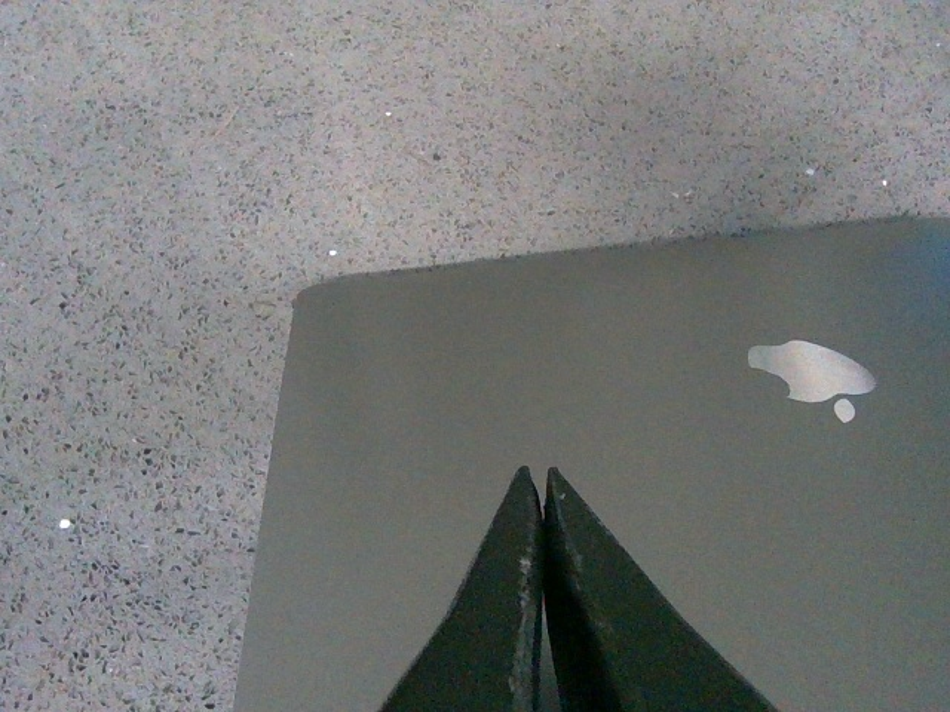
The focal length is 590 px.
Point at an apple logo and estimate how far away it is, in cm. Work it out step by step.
Pixel: (808, 371)
Edge pixels: (752, 347), (858, 395)
Size in pixels = √((858 − 752)² + (395 − 347)²) = 116 px
True size ≈ 4.7 cm
Distance from the camera = focal length × true size ÷ size in pixels = 590 × 4.7 ÷ 116 = 23.9 cm
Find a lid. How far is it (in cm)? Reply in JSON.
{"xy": [624, 490], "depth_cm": 21.8}
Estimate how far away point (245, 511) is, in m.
0.211
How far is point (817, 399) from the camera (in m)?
0.237
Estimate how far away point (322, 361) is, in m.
0.229
